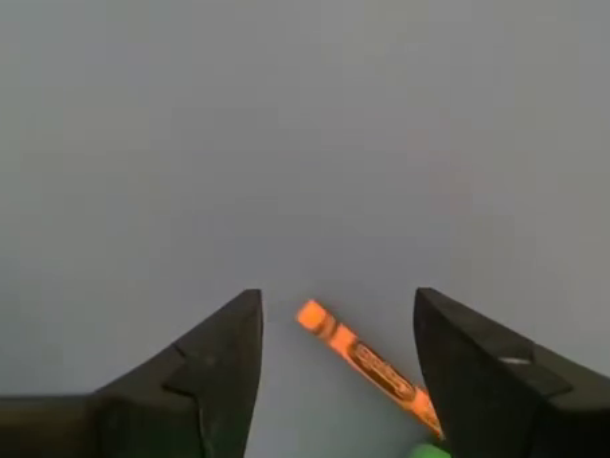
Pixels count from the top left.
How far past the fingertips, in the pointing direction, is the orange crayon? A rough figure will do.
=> 3 centimetres
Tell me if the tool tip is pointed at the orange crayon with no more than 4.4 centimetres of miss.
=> yes
